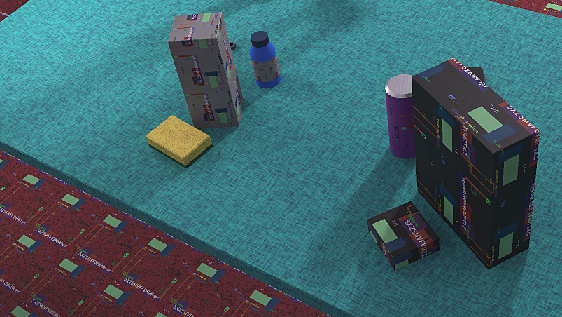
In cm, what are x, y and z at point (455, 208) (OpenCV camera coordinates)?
(23.8, 6.8, 111.2)

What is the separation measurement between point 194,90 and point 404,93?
13.99 inches

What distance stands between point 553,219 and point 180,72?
1.997 ft

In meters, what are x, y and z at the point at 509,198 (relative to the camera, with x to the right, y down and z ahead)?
(0.285, 0.049, 1.015)

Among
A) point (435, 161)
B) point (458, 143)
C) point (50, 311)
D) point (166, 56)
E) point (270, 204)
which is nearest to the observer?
point (458, 143)

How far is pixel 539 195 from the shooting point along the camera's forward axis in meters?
1.175

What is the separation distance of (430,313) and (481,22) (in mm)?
633

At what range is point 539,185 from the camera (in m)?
1.188

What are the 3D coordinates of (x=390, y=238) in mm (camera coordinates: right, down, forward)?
(152, 110, 1126)

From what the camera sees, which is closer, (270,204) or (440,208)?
(440,208)

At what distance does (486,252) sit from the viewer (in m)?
1.079

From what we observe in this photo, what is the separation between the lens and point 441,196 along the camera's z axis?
1.138 meters

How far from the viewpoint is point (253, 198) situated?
4.122 ft

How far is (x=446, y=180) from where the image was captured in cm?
110.0

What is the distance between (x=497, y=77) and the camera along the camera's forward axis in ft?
4.479

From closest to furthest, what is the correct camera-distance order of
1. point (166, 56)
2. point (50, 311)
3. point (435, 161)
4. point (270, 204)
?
point (435, 161)
point (270, 204)
point (166, 56)
point (50, 311)

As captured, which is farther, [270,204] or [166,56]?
[166,56]

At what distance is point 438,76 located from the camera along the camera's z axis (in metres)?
1.051

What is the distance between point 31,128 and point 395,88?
0.677 m

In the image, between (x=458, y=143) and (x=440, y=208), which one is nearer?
(x=458, y=143)

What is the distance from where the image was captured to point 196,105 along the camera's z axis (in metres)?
1.350

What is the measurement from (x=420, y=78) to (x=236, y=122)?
40.9 cm

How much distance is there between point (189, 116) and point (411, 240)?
0.489m
